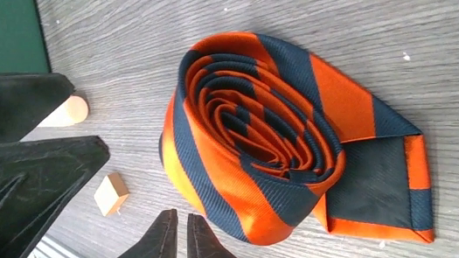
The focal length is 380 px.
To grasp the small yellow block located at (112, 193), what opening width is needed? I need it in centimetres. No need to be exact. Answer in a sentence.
The estimated width of the small yellow block located at (112, 193) is 3 cm.
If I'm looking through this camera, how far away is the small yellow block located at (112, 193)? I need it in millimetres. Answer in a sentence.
Relative to the camera, the small yellow block located at (112, 193) sits at a depth of 363 mm.
